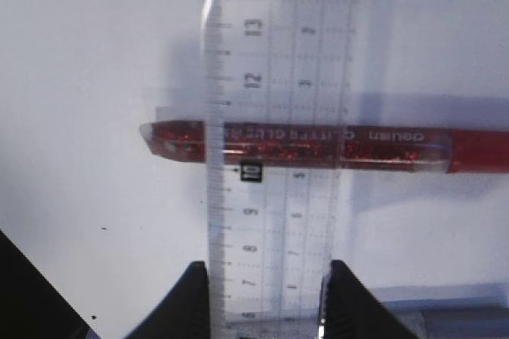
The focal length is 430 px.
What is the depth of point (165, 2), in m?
0.14
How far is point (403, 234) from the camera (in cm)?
15.9
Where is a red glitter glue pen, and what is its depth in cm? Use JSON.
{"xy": [277, 145], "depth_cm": 10.6}
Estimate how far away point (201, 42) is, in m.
0.14
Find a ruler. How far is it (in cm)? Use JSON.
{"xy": [277, 42], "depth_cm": 9.8}
